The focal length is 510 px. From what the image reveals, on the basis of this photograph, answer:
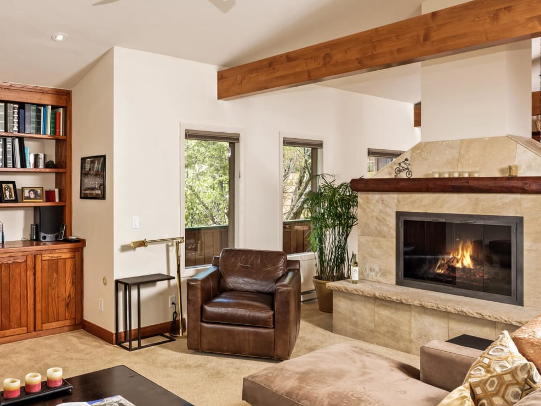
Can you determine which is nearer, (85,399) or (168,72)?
(85,399)

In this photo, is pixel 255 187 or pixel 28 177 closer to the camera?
pixel 28 177

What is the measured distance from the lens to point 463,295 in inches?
181

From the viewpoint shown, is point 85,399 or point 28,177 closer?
point 85,399

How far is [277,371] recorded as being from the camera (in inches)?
102

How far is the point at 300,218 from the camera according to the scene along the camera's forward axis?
21.2 ft

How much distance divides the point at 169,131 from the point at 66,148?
3.62ft

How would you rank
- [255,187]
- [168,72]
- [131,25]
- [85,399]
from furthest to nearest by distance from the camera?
1. [255,187]
2. [168,72]
3. [131,25]
4. [85,399]

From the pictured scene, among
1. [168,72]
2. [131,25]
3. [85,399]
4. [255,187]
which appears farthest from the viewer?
[255,187]

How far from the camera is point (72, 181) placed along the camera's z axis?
492 cm

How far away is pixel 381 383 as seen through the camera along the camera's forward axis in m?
2.49

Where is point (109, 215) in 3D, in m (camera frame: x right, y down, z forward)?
(-1.44, 0.12, 4.42)

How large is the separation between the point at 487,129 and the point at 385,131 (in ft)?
10.8

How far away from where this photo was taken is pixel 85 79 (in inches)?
184

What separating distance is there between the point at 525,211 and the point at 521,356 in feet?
8.56

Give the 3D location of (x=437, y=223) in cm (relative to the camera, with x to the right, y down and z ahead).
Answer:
(142, 17, 484)

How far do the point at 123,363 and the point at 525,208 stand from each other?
131 inches

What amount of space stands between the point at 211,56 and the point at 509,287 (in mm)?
3220

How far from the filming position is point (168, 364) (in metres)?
3.98

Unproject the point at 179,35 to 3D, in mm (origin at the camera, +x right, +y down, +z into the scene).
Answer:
(-797, -1455, 4351)

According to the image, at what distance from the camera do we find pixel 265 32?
15.2 feet

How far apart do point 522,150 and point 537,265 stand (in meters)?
0.88

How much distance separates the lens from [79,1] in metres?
3.49
